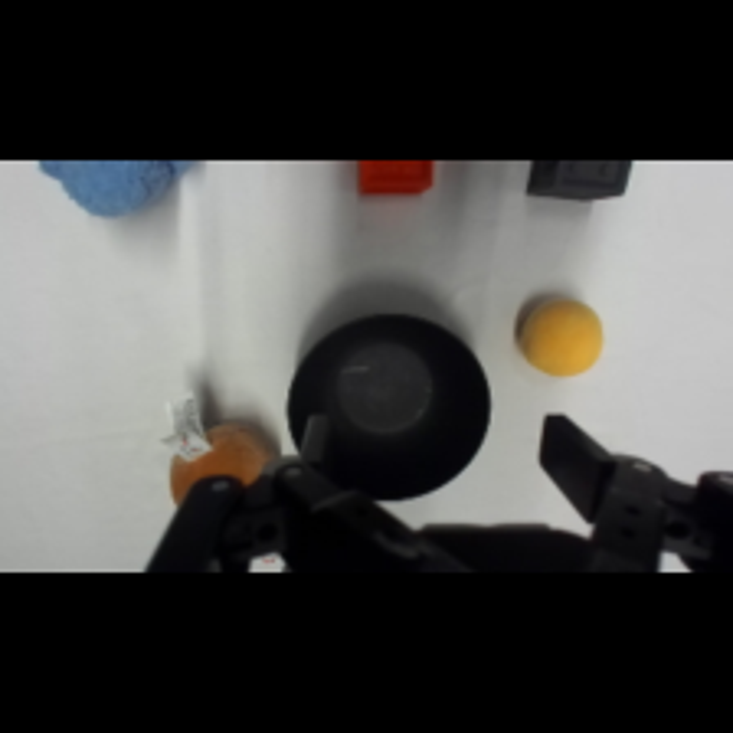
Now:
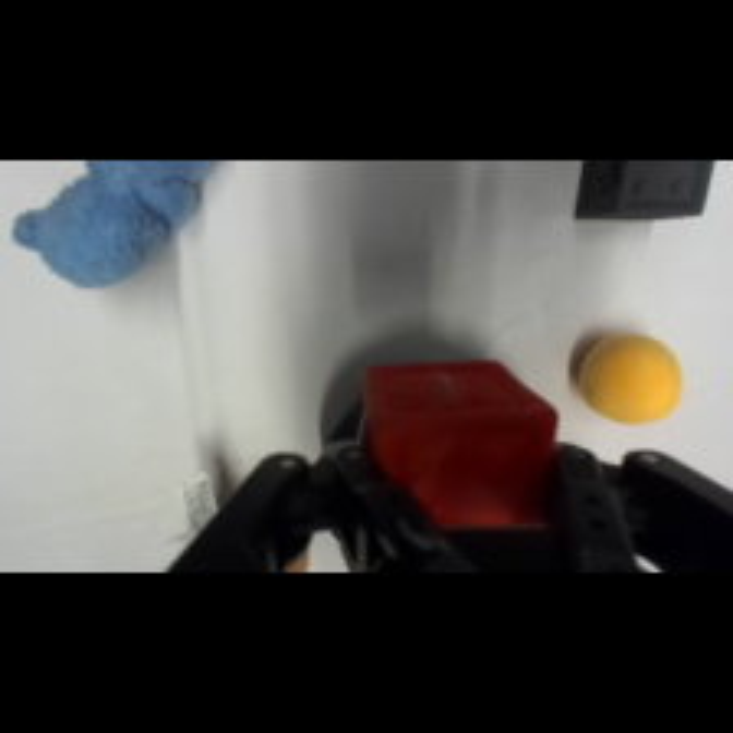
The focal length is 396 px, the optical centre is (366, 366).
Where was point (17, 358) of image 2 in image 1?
[30, 282]
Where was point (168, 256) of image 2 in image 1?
[172, 197]
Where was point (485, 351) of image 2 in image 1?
[444, 306]
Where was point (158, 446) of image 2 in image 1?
[151, 371]
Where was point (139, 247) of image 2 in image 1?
[147, 183]
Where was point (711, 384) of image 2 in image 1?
[635, 350]
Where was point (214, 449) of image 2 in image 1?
[201, 379]
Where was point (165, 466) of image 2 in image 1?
[156, 390]
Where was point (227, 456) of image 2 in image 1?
[213, 386]
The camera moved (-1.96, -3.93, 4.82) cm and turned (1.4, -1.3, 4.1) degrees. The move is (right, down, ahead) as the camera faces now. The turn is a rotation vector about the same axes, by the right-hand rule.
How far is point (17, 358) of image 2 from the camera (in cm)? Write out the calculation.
Same point in image 1: (30, 282)
Lens distortion: small
With the camera's turn undone = (30, 282) rotated by (-1.4, 1.3, -4.1) degrees = (42, 317)
Disparity in y = 317 − 358 = -41 px
Pixels from centre = 317 − 366 = -49 px
Depth = (focal length × move down − pixels from centre × move ahead) ÷ disparity = (396 × (-3.93) − (-49) × 4.82) ÷ (-41) = (-1556.28 − (-236.18)) ÷ (-41) = -1320.1 ÷ (-41) = 32.2 cm
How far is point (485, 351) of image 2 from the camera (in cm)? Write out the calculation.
Same point in image 1: (444, 306)
Lens distortion: small
With the camera's turn undone = (444, 306) rotated by (-1.4, 1.3, -4.1) degrees = (449, 310)
Disparity in y = 310 − 351 = -41 px
Pixels from centre = 310 − 366 = -56 px
Depth = (focal length × move down − pixels from centre × move ahead) ÷ disparity = (396 × (-3.93) − (-56) × 4.82) ÷ (-41) = (-1556.28 − (-269.92)) ÷ (-41) = -1286.36 ÷ (-41) = 31.4 cm
